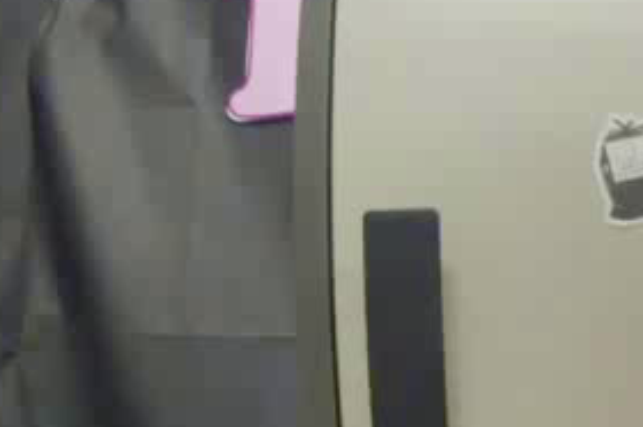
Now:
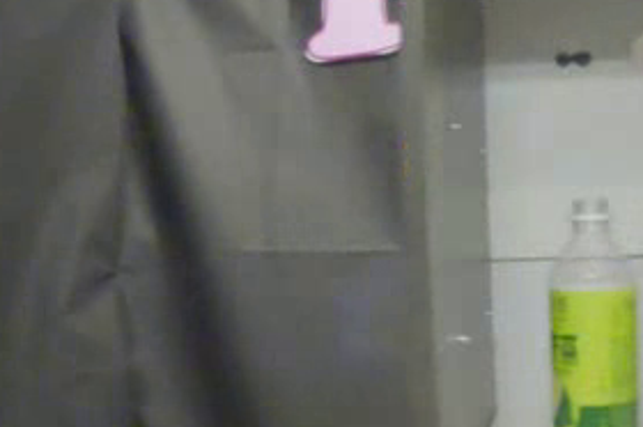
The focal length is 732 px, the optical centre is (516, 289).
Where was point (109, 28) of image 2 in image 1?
[18, 76]
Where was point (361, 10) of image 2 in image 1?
[284, 61]
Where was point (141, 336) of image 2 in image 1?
[45, 420]
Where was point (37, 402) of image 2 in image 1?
out of view
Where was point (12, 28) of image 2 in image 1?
out of view
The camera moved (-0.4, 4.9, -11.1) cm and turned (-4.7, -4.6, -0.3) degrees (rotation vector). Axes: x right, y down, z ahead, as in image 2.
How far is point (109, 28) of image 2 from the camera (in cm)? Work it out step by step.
Same point in image 1: (18, 76)
Lens distortion: too large to triangulate
Estimated depth ≈ 106.3 cm
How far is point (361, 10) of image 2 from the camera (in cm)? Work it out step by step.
Same point in image 1: (284, 61)
Lens distortion: too large to triangulate
Estimated depth ≈ 112.4 cm
